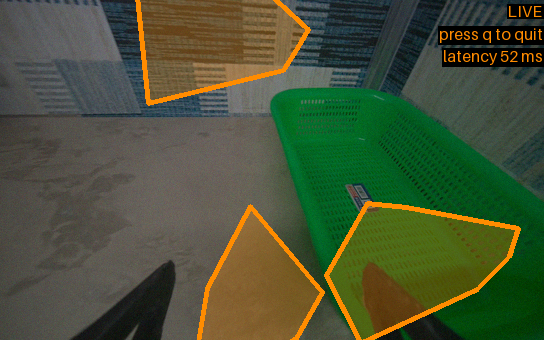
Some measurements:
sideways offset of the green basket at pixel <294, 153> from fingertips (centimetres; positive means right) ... +3
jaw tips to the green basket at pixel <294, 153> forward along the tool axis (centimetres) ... 15
